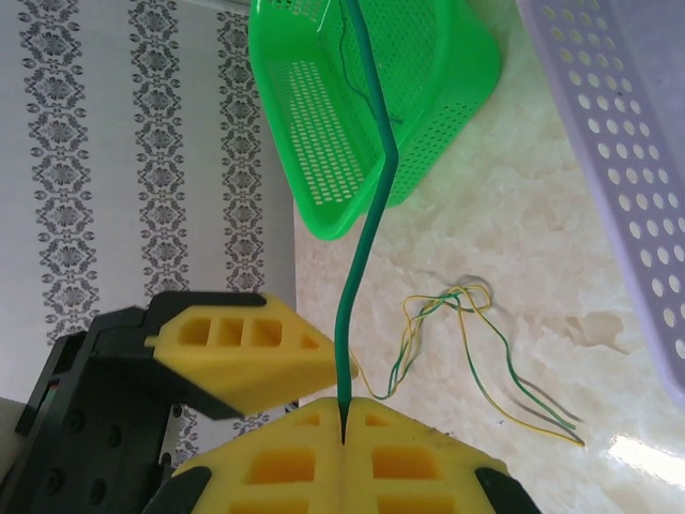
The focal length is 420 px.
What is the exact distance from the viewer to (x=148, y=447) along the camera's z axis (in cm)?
14.9

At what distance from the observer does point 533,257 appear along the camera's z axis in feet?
1.088

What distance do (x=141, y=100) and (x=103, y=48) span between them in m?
0.083

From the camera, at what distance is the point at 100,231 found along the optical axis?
0.637m

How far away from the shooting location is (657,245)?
0.209 metres

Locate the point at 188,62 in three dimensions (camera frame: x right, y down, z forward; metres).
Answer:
(-0.250, -0.323, 0.678)

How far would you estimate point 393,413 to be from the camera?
81 mm

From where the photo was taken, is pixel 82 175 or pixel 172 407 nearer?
pixel 172 407

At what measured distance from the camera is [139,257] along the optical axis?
0.668m

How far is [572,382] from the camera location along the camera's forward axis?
0.310 m

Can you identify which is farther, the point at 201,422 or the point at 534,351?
the point at 201,422

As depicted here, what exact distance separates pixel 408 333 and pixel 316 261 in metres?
0.235

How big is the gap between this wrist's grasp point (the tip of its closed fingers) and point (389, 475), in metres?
0.022

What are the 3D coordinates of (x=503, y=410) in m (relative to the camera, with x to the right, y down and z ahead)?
(0.141, 0.130, 0.366)

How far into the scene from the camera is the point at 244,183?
74.3 centimetres

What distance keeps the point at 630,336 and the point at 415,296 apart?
21.5 cm

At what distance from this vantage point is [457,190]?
39.7cm

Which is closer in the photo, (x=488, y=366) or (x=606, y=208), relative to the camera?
(x=606, y=208)

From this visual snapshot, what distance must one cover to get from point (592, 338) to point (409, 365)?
0.215 m

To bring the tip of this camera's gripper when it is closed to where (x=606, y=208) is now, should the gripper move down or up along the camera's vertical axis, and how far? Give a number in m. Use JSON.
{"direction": "up", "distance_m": 0.061}

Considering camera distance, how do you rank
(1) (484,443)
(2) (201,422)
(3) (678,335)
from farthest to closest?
(2) (201,422)
(1) (484,443)
(3) (678,335)

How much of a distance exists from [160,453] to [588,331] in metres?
0.282

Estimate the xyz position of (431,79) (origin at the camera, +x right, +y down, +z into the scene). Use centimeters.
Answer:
(5.9, -12.0, 27.8)

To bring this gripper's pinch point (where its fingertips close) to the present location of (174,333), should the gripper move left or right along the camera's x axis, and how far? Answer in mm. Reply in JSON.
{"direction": "left", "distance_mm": 55}

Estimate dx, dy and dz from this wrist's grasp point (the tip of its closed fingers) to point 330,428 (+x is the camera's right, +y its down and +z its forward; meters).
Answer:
(-0.003, -0.005, -0.017)

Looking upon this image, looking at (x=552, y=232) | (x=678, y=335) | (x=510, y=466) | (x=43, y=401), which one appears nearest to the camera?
(x=43, y=401)

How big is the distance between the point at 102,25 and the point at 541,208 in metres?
0.660
